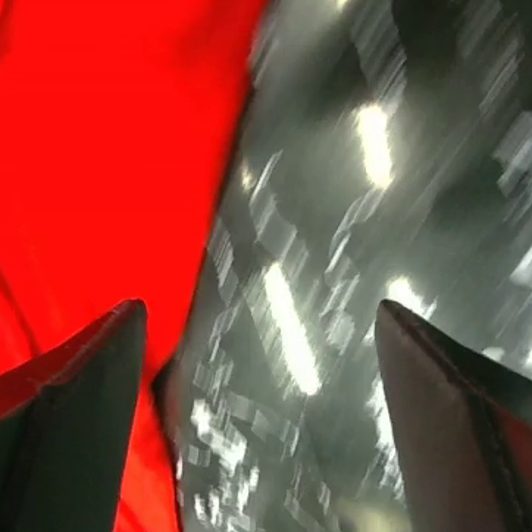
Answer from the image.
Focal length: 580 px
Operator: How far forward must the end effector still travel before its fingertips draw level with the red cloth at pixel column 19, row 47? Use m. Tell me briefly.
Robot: The red cloth at pixel column 19, row 47: 0.071 m.
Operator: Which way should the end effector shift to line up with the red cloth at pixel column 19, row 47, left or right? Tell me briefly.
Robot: Going by the photo, left.
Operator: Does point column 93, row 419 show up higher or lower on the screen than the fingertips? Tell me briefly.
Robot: Point column 93, row 419 is lower in the image.
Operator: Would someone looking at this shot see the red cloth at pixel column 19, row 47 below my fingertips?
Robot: No.
